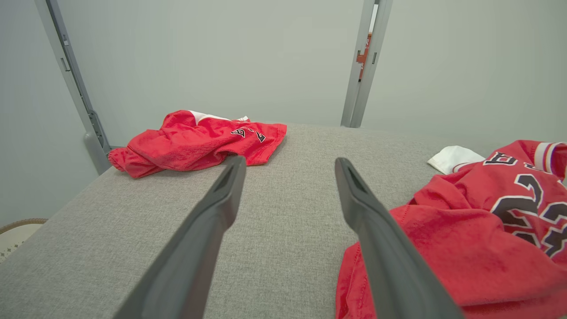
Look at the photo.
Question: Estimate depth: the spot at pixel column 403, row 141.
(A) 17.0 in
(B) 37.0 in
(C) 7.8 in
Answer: A

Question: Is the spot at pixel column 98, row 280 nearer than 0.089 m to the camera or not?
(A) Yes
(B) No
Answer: B

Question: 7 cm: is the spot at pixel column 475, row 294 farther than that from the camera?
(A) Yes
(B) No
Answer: A

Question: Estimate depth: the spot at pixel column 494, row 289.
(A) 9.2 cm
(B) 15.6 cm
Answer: B

